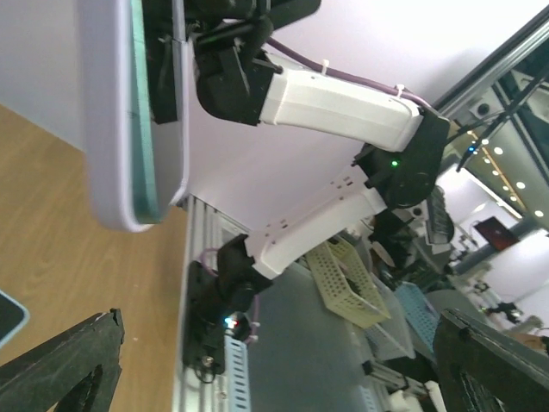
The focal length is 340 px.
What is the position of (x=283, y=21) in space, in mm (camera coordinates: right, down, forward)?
(7, -158, 289)

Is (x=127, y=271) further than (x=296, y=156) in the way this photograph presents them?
No

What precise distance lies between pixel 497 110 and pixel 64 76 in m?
0.837

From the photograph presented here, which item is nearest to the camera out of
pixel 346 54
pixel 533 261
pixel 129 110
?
pixel 129 110

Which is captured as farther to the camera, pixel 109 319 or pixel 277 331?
pixel 277 331

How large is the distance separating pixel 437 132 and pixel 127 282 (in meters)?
0.450

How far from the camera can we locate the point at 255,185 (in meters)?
0.796

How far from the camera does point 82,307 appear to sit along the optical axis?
1.346 ft

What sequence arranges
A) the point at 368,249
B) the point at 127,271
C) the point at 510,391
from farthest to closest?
the point at 368,249 → the point at 127,271 → the point at 510,391

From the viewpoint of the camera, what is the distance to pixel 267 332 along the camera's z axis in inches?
25.20

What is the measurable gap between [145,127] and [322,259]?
879 millimetres

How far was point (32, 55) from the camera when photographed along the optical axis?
0.563 meters

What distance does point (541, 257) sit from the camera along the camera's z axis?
296.3cm

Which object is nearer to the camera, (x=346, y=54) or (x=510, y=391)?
(x=510, y=391)

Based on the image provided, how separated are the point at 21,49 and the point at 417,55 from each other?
714 millimetres

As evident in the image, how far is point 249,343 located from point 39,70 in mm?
594

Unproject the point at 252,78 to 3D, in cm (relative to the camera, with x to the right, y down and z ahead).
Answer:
(-1.9, -11.3, 30.2)

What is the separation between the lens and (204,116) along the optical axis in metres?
0.678

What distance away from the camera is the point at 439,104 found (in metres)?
0.726

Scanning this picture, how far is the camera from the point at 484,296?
3037 millimetres

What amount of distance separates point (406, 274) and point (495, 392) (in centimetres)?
351.6

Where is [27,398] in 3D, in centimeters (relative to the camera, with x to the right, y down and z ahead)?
(-4.5, 3.5, 6.1)

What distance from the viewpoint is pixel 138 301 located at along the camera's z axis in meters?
0.476
